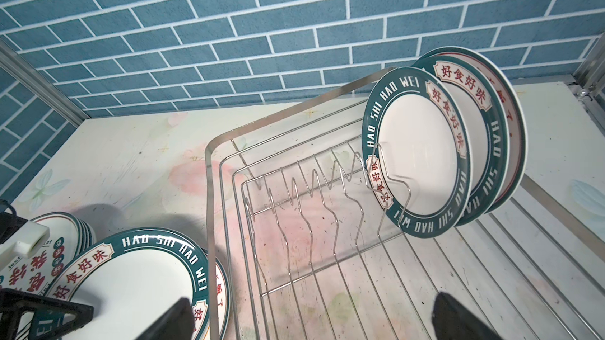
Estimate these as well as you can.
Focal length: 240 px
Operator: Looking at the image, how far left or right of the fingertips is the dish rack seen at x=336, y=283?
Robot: right by 1.5 inches
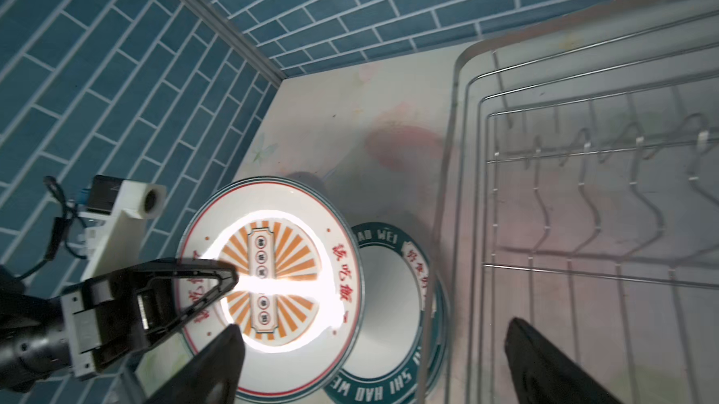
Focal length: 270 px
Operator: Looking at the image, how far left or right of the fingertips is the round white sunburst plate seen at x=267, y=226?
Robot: left by 3.5 inches
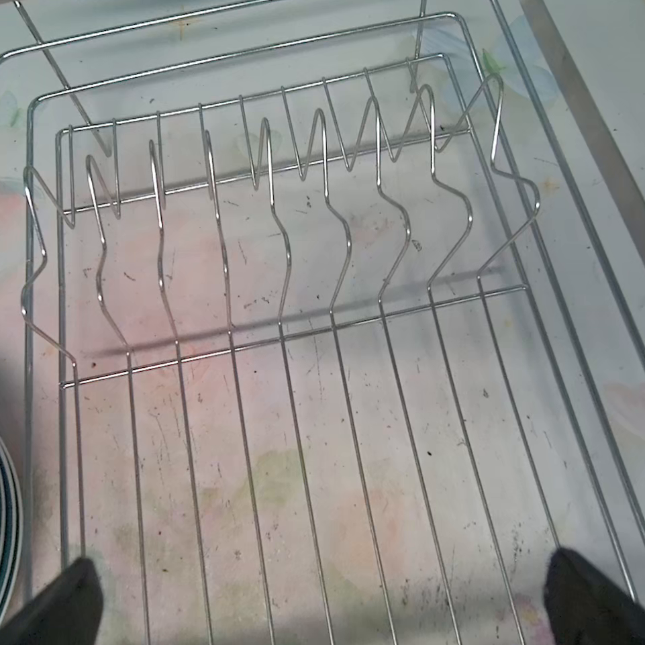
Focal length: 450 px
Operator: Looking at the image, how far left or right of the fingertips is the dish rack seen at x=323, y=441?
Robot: right by 0.2 inches
